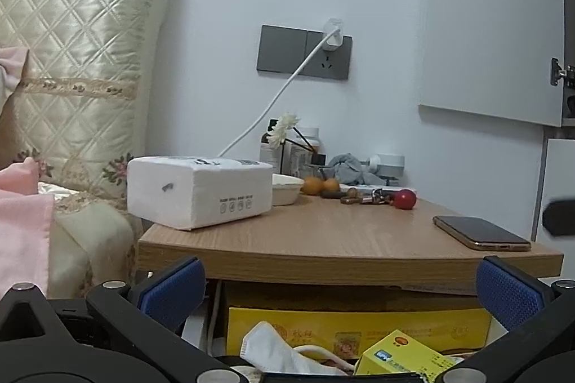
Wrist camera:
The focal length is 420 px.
Using pixel coordinates with the origin at the top-left corner, does the gold phone have a smaller x value than the white tissue pack?
no
If we cropped this photo down to only its left half, would the white tissue pack still be in it?
yes
